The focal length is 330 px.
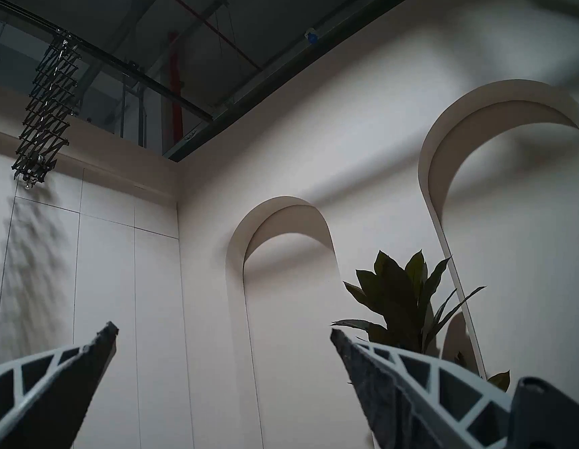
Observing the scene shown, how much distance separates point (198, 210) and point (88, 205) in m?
0.814

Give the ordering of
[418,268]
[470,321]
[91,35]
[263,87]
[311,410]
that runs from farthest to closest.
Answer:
1. [91,35]
2. [263,87]
3. [311,410]
4. [470,321]
5. [418,268]

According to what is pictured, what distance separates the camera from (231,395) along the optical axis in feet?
6.099

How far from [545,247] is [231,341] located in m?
1.703

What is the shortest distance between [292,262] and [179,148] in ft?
4.849

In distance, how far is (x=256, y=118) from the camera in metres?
2.385

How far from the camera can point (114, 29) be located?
3.157 metres

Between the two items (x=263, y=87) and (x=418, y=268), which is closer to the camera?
(x=418, y=268)

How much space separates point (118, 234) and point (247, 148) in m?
1.091

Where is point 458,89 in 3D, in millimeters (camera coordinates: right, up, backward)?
(818, 649, -1602)

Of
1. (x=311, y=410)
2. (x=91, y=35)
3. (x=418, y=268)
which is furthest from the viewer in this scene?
(x=91, y=35)

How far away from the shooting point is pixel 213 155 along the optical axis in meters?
2.566

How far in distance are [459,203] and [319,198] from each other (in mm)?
702

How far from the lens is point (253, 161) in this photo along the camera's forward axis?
227.9 centimetres

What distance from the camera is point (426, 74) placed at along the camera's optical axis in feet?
5.646

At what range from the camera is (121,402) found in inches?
63.31

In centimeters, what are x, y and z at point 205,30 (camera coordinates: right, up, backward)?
(-91.0, 225.6, -361.8)

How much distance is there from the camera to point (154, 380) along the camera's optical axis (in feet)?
6.049

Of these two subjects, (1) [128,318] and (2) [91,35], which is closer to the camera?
(1) [128,318]

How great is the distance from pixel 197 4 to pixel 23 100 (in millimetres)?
2333

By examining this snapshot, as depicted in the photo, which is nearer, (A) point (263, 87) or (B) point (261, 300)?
(B) point (261, 300)

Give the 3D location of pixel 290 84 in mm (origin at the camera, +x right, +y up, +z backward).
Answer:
(17, 960, -2278)

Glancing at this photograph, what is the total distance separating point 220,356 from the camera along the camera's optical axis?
1.979 meters
